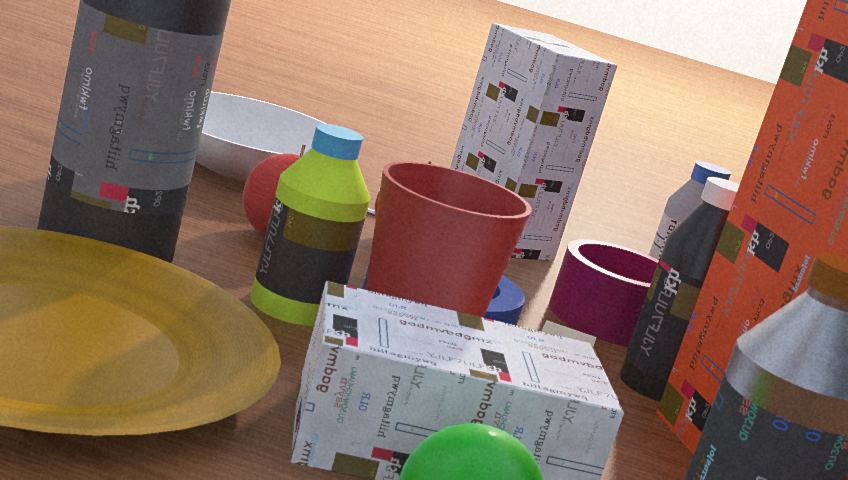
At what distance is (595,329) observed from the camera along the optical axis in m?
0.890

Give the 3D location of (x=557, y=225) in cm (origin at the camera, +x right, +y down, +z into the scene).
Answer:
(11.2, -1.2, 103.1)

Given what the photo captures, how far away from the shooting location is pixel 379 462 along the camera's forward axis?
0.602 meters

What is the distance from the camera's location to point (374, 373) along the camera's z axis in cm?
58.7

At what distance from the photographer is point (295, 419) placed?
0.636 meters

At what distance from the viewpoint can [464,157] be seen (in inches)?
41.59

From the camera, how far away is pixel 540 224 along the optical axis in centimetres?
102.2

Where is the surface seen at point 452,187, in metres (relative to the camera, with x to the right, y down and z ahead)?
(0.018, -0.033, 0.767)

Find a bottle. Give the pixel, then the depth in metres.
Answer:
(312,227), 0.745 metres

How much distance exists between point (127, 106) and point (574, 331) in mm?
311

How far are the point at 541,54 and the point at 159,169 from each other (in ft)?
1.167

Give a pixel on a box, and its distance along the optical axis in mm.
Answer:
(440, 380), 590 mm

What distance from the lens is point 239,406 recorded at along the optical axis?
23.60 inches

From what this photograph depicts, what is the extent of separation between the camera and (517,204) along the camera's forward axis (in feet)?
2.439

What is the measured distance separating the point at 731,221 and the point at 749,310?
6.1cm

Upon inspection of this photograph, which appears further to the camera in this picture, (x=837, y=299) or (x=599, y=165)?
(x=599, y=165)

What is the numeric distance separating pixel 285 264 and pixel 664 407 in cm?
25.5

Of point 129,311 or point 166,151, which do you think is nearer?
point 129,311

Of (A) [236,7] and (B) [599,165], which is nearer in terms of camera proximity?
(B) [599,165]
